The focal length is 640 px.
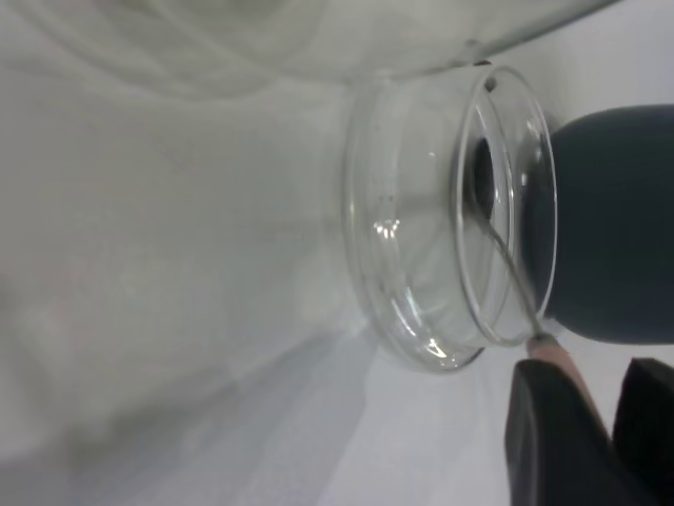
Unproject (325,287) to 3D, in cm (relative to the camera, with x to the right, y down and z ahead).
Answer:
(-0.4, 0.6, 15.2)

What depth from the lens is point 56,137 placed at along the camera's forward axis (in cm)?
9.7

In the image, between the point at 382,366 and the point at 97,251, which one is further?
the point at 382,366

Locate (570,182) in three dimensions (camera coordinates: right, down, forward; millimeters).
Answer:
(82, -28, 237)

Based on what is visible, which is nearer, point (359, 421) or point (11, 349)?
point (11, 349)

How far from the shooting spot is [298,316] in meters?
0.143

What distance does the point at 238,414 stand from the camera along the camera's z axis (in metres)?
0.128

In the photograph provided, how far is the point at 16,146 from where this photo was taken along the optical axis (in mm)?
92

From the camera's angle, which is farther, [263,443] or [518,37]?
[518,37]

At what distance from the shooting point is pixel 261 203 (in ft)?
0.436

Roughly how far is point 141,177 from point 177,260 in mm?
16

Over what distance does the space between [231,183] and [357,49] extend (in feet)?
0.195

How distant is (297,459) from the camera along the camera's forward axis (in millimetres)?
142

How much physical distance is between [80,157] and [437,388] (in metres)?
0.132

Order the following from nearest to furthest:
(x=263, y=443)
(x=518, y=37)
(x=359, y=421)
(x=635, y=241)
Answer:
(x=263, y=443) → (x=359, y=421) → (x=635, y=241) → (x=518, y=37)

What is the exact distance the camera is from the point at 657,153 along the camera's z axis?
22.3 centimetres

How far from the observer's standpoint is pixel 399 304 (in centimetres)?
18.0

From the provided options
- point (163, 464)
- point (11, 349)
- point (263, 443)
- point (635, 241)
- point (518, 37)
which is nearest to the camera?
point (11, 349)

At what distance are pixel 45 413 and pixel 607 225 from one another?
0.629 feet

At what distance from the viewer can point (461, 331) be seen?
20.9 cm

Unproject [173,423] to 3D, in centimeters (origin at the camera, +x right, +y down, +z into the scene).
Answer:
(-3.0, 2.9, 11.5)
